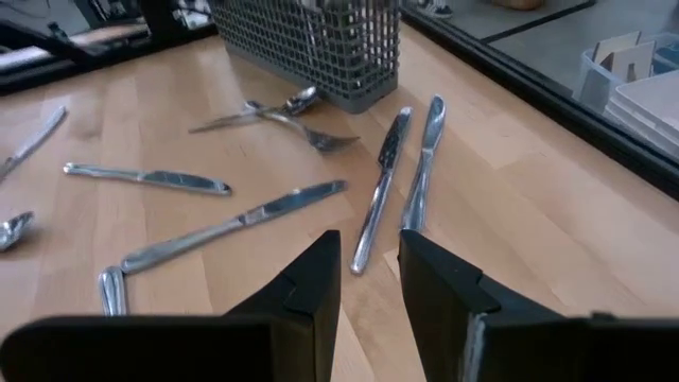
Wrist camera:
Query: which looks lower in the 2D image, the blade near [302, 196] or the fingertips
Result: the fingertips
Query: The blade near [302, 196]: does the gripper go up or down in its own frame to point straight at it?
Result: down
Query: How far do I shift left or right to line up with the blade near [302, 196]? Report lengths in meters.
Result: left by 0.044
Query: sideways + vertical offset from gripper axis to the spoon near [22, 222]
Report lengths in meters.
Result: left by 0.316, down by 0.090
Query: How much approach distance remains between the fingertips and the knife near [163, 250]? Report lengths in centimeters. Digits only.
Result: 17.3
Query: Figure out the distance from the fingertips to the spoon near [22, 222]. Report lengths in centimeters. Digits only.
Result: 38.6
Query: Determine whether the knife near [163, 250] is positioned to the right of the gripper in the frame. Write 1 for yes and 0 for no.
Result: 0
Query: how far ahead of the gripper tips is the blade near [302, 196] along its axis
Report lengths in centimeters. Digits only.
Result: 21.4
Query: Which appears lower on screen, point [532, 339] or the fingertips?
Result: point [532, 339]
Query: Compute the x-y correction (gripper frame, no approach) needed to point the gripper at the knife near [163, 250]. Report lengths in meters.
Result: left by 0.167, down by 0.104
